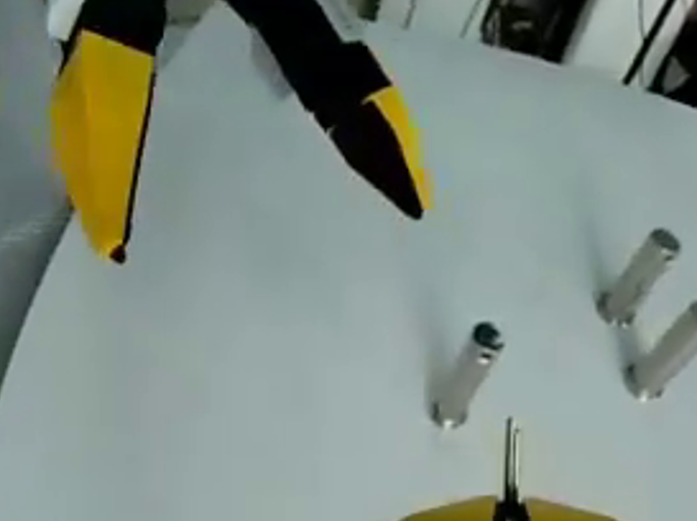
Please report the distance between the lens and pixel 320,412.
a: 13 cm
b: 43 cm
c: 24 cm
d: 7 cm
c
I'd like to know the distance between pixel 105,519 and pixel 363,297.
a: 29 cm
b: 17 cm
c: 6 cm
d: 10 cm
b
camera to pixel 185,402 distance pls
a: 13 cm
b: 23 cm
b
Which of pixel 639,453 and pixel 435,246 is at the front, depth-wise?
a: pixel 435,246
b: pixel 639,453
b
